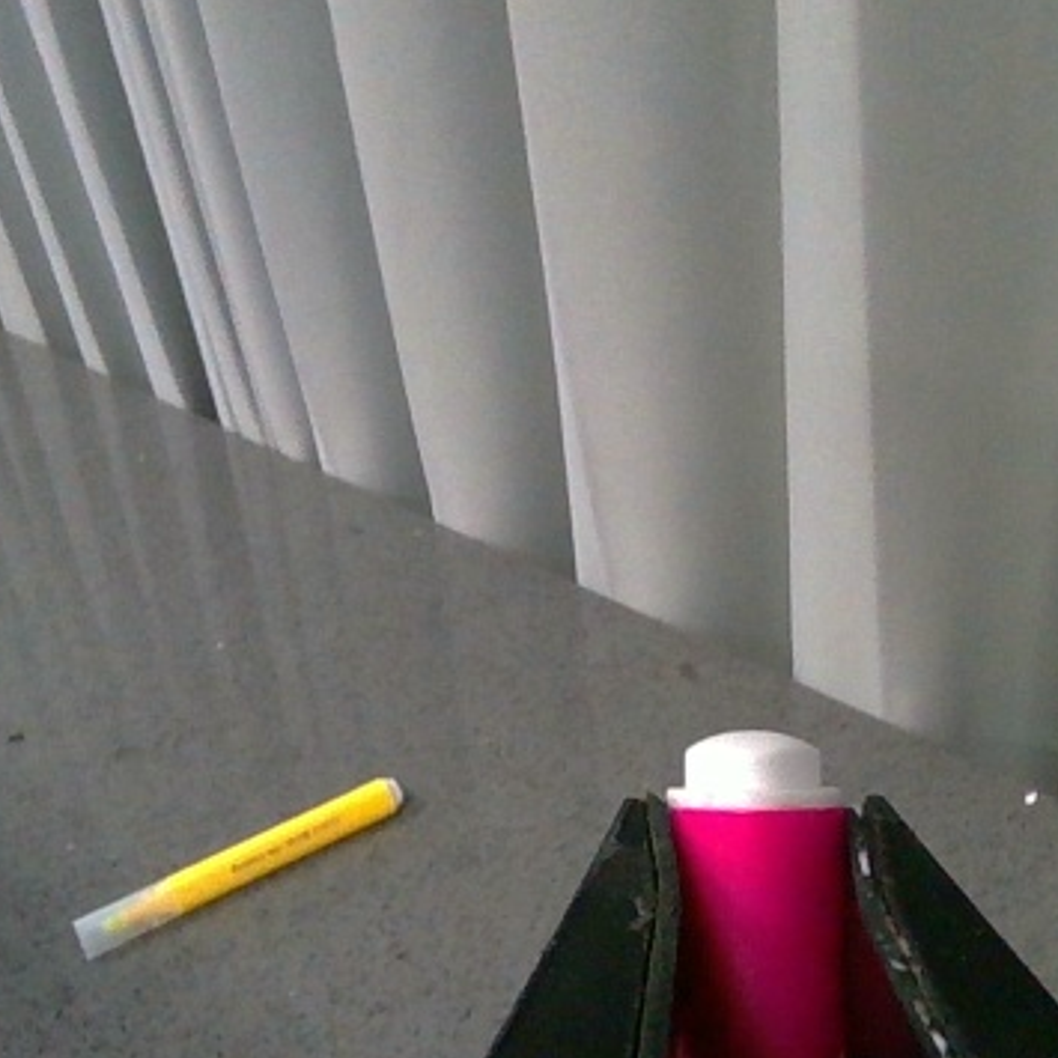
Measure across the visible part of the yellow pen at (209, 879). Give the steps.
Physical size ≈ 13.5 cm
Opposite edges: (81, 940), (401, 788)
Size in pixels = √((401 − 81)² + (940 − 788)²) = 354 px
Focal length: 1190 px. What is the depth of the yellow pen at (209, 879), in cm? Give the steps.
Depth = focal length × physical size ÷ size in pixels = 1190 × 13.5 ÷ 354 = 45.4 cm
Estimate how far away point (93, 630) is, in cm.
68.2
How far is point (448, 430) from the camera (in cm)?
69.6
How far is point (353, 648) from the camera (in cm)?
63.7
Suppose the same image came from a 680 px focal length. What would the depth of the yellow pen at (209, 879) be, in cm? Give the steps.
Depth = focal length × physical size ÷ size in pixels = 680 × 13.5 ÷ 354 = 25.9 cm
